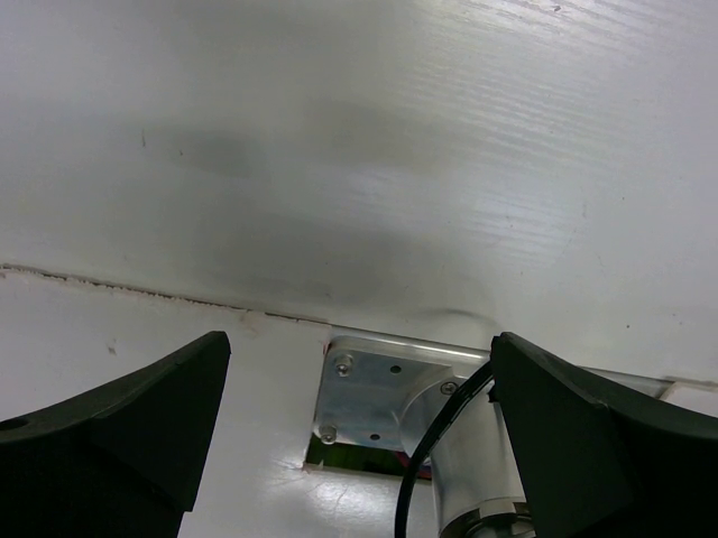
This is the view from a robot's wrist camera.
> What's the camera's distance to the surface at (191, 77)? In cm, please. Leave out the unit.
18.3
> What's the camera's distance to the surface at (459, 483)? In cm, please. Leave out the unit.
21.2
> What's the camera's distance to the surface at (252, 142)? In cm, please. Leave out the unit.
19.6
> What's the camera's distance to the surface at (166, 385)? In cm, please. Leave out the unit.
10.3
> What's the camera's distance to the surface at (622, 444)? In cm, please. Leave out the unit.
7.4
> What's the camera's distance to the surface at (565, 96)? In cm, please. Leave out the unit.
18.1
